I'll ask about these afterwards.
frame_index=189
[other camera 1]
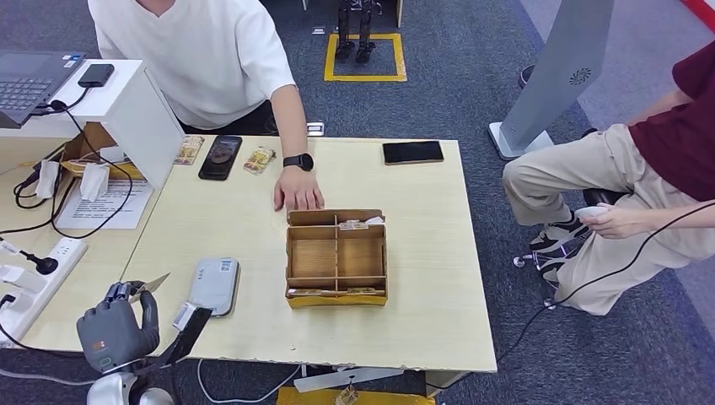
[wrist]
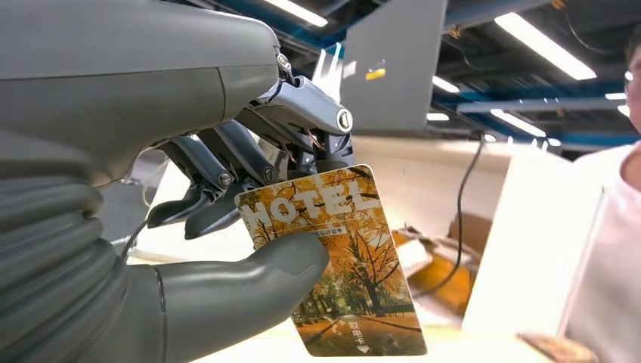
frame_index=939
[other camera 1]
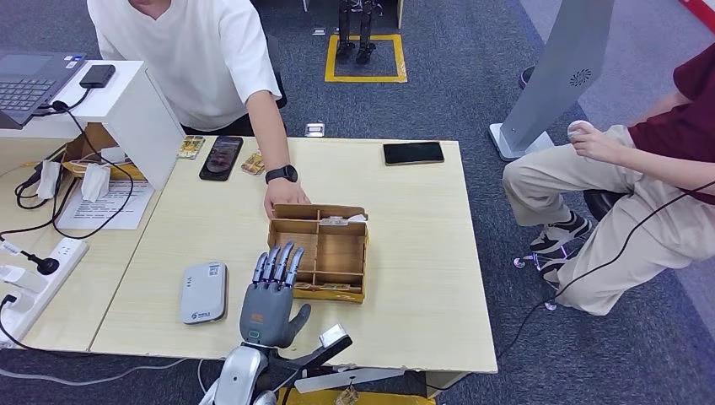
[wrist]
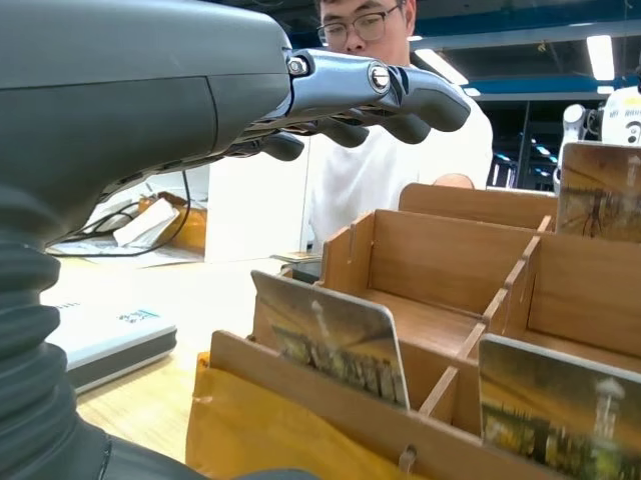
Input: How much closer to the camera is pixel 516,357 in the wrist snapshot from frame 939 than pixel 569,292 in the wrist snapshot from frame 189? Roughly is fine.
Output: 36 cm
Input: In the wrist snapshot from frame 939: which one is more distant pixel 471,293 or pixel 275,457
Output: pixel 471,293
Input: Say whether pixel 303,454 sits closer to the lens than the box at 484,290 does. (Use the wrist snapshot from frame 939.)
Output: yes
